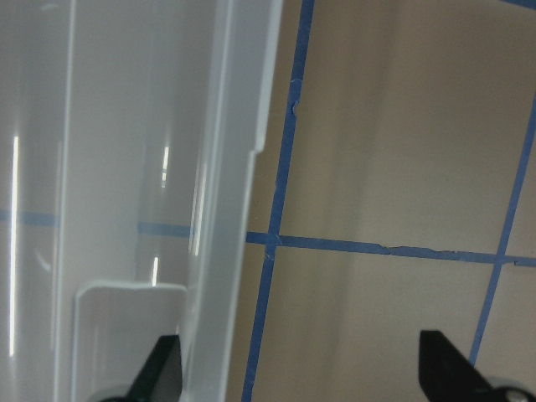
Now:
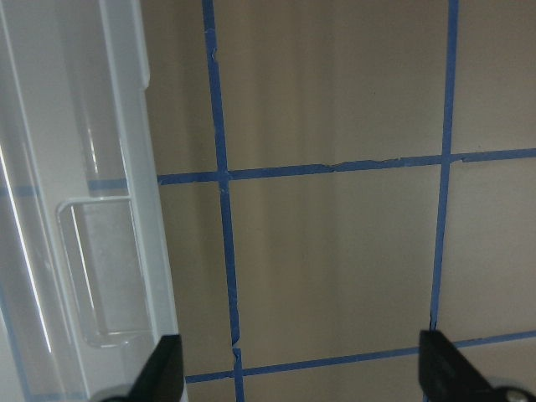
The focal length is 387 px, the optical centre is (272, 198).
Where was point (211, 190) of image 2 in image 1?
[256, 253]
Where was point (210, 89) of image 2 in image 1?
[282, 143]
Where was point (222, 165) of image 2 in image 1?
[274, 228]
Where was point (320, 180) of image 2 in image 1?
[373, 261]
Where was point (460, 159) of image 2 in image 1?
[512, 262]
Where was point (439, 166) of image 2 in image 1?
[492, 265]
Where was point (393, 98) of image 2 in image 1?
[463, 188]
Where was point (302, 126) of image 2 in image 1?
[368, 201]
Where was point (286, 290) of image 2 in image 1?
[310, 377]
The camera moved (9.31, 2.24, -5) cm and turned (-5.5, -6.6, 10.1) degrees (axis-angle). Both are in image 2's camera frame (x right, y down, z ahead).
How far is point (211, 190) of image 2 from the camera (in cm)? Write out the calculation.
Same point in image 1: (256, 253)
Lens distortion: small
Corrected for the turn = (256, 253) rotated by (5.5, 6.6, -10.1) degrees = (307, 214)
Shift in x = 307 - 211 = 96 px
Pixels from centre = 307 - 272 = 35 px
Depth = (focal length * move right - pixels from centre * move ahead) / shift = (387 * 9.31 - 35 * (-5)) / 96 = (3602.97 - (-175)) / 96 = 3777.97 / 96 = 39.4 cm
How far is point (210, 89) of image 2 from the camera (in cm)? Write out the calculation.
Same point in image 1: (282, 143)
Lens distortion: small
Corrected for the turn = (282, 143) rotated by (5.5, 6.6, -10.1) degrees = (314, 99)
Shift in x = 314 - 210 = 104 px
Pixels from centre = 314 - 272 = 42 px
Depth = (focal length * move right - pixels from centre * move ahead) / shift = (387 * 9.31 - 42 * (-5)) / 104 = (3602.97 - (-210)) / 104 = 3812.97 / 104 = 36.7 cm
